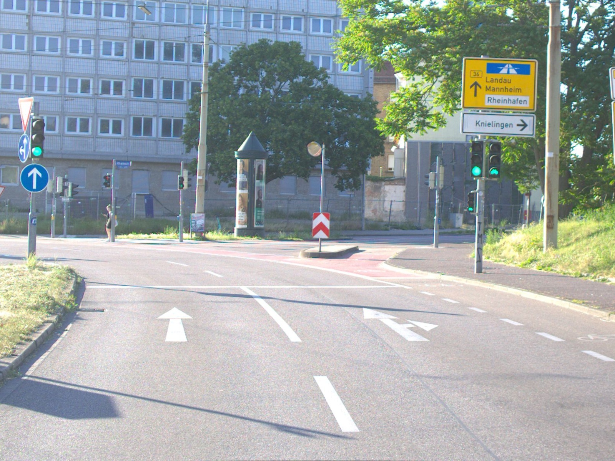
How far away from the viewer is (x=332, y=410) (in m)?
10.1

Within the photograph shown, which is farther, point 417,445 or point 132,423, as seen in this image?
point 132,423

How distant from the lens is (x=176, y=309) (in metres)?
19.2

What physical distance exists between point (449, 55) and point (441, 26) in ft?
4.34

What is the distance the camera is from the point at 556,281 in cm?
2618

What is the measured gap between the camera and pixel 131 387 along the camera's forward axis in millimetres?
11187

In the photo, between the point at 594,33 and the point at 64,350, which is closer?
the point at 64,350

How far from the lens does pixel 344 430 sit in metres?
9.16

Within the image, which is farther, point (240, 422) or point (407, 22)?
point (407, 22)

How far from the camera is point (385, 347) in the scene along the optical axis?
48.1 ft

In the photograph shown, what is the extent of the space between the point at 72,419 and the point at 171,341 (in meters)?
5.39

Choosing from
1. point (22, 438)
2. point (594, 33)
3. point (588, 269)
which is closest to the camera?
point (22, 438)

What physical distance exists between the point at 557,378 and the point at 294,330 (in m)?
4.82

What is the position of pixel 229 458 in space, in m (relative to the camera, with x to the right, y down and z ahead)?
(-0.48, 1.39, 8.07)

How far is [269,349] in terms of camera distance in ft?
46.6

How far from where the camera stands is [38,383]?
1136 centimetres

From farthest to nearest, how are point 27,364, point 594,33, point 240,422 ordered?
point 594,33 > point 27,364 > point 240,422

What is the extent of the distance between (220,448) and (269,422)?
3.90 ft

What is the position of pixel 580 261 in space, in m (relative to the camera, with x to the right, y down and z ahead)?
(6.24, 0.69, 30.06)

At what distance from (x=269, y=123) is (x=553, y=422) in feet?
224

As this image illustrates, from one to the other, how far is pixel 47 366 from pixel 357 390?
3.27 m

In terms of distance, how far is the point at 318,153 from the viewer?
76.1 metres

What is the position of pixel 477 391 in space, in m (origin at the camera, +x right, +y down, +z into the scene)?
(1.44, 1.35, 11.13)
